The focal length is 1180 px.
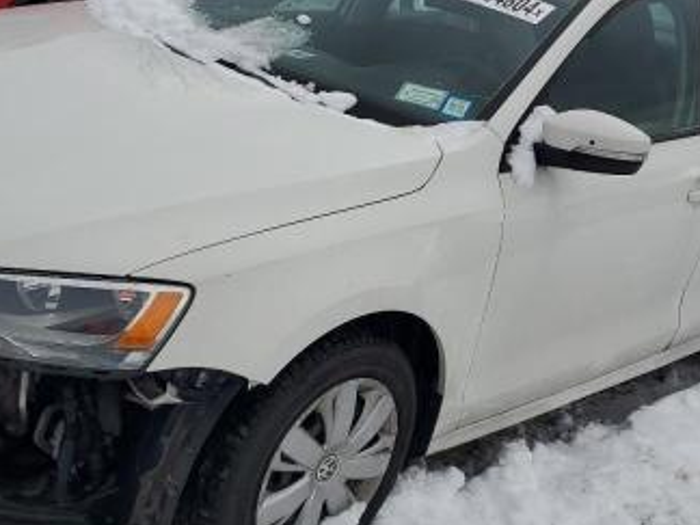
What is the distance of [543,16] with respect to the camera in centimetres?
347

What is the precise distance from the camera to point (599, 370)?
3873mm

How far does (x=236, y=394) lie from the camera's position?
264cm

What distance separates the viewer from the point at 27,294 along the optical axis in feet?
7.95

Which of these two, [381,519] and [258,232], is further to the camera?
[381,519]

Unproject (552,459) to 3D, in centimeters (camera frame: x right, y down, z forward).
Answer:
(65, 64, 382)

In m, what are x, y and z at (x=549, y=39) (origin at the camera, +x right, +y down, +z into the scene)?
(0.57, -0.63, 3.39)

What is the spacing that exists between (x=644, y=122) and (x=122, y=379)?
199 centimetres

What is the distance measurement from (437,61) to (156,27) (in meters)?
0.90

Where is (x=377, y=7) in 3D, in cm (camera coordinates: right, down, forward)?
(8, -78, 364)

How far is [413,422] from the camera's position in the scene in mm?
3210

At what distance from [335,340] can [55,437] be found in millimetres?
691

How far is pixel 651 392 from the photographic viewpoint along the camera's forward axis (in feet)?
15.7

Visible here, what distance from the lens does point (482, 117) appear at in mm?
3195

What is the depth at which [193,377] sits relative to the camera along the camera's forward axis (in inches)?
101

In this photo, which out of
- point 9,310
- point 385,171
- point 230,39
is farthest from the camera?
point 230,39

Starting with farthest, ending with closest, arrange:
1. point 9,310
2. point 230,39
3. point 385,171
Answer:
1. point 230,39
2. point 385,171
3. point 9,310

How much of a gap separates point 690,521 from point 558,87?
1394 millimetres

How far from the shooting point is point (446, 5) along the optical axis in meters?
3.60

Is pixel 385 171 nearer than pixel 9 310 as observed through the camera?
No

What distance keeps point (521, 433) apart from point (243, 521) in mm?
1584

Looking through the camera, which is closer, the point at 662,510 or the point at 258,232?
the point at 258,232

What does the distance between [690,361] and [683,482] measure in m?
1.40
